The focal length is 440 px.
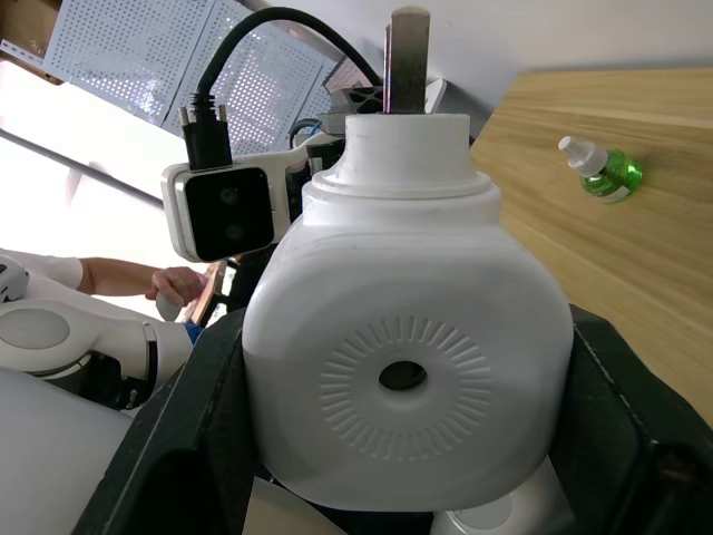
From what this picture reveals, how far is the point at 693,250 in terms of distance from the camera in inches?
12.38

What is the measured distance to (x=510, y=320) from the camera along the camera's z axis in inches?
2.73

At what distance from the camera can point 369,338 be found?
0.233 ft

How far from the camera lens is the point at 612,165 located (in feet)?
1.234

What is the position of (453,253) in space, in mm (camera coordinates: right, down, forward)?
(15, -3, 67)

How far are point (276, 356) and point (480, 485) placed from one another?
45 mm

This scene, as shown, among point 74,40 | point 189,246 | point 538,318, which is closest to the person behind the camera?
point 538,318

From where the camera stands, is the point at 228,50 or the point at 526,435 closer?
the point at 526,435

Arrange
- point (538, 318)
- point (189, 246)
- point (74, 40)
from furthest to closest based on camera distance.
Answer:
point (74, 40), point (189, 246), point (538, 318)

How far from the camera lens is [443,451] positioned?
7.9cm

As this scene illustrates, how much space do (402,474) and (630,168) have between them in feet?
1.297

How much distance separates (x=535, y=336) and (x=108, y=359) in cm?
31.7

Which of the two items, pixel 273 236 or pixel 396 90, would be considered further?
pixel 273 236

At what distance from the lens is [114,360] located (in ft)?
1.007

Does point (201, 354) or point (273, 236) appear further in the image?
point (273, 236)

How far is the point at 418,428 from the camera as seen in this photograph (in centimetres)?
7.8

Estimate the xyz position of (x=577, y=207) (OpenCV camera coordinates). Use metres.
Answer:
(0.217, -0.063, 0.429)

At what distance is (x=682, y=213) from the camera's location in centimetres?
33.3

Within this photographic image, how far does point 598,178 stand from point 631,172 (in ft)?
0.086

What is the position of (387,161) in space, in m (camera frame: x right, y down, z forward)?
(0.004, -0.018, 0.069)

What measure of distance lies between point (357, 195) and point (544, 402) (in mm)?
47

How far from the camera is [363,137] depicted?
70 millimetres

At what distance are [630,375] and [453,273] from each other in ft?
0.098
